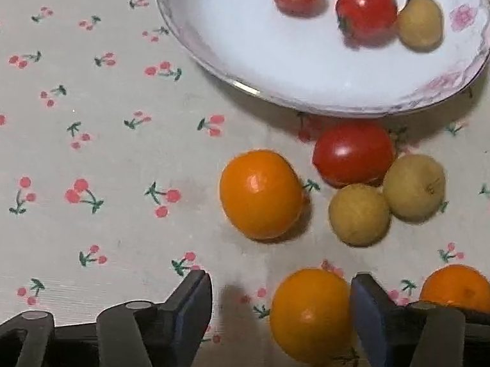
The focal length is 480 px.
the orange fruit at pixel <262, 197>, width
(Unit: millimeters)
32 mm
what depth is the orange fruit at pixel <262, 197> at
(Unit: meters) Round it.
0.18 m
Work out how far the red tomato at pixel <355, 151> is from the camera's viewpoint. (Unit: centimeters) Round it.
20 cm
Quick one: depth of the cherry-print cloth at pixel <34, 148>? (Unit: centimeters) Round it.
21 cm
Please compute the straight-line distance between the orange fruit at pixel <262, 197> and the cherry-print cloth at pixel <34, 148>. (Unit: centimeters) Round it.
12 cm
